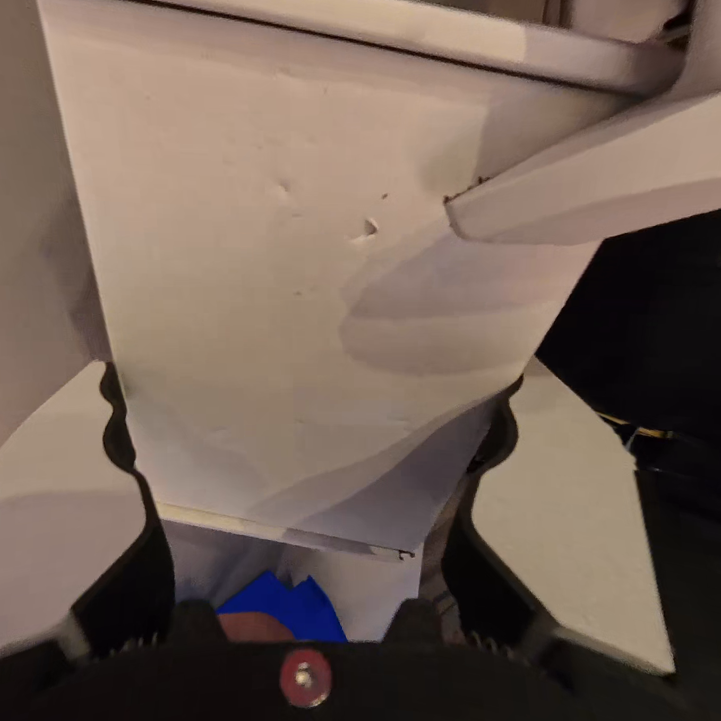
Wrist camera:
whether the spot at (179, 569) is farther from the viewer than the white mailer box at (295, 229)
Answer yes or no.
yes
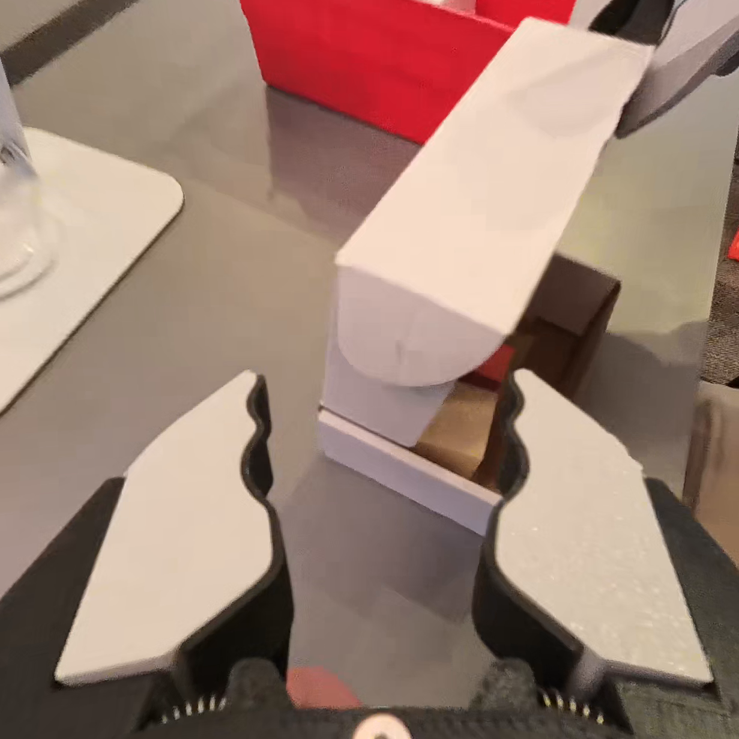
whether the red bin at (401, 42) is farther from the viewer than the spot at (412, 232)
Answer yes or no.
yes
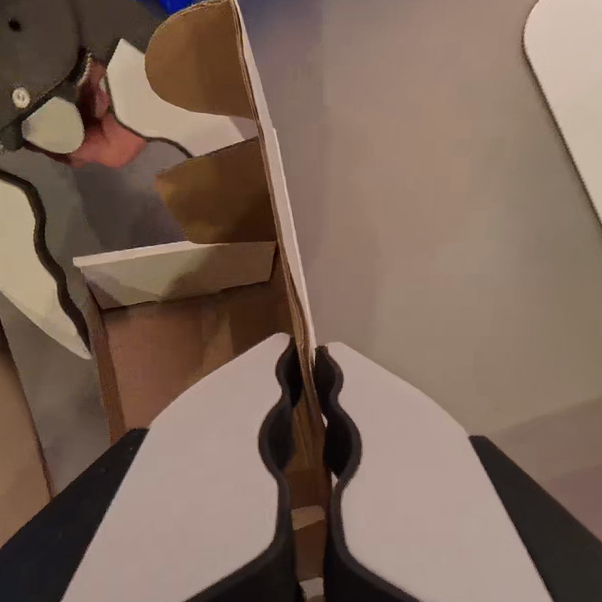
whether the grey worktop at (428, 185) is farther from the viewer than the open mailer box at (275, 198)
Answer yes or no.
yes
